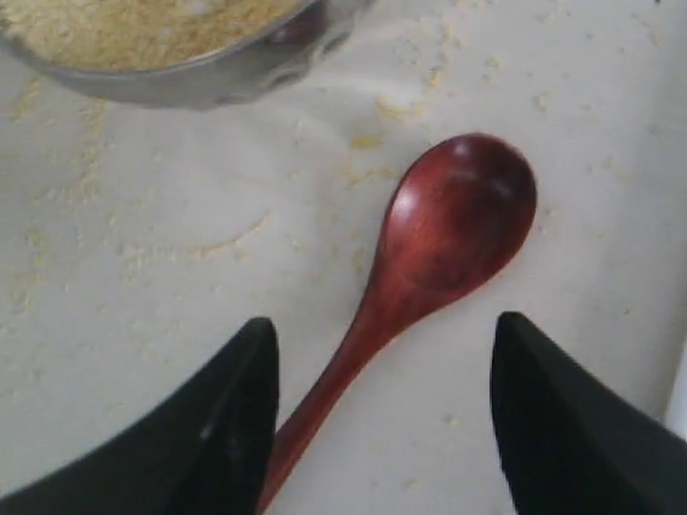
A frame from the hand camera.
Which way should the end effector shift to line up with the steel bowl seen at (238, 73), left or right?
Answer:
left
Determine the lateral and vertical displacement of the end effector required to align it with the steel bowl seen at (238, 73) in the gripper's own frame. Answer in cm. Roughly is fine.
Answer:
left by 4 and up by 5
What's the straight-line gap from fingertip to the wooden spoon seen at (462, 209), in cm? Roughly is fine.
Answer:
7
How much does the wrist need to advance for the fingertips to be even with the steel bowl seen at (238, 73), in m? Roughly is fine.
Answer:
0.06
